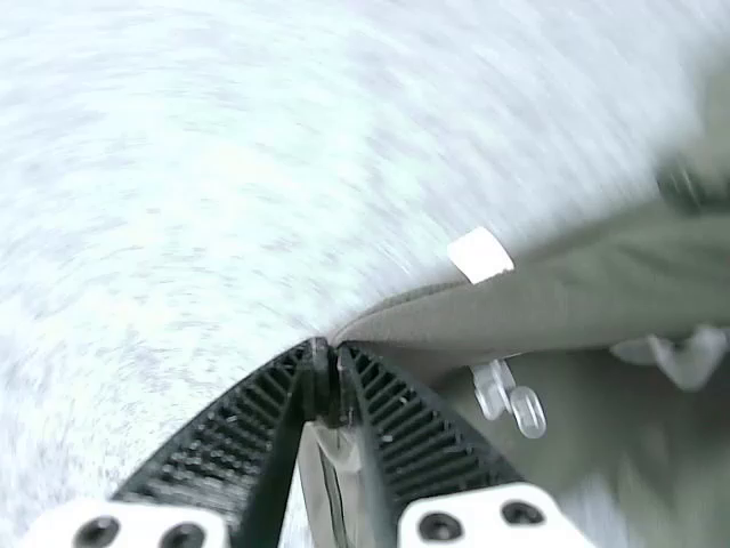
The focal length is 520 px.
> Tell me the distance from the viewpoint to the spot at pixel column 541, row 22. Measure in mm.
270 mm
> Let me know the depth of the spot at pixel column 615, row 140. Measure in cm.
24.8 cm
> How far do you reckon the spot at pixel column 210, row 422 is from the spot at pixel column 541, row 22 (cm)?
26.4 cm
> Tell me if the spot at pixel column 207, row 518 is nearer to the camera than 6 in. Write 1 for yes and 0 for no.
1
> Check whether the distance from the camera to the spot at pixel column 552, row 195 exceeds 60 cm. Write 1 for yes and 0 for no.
0
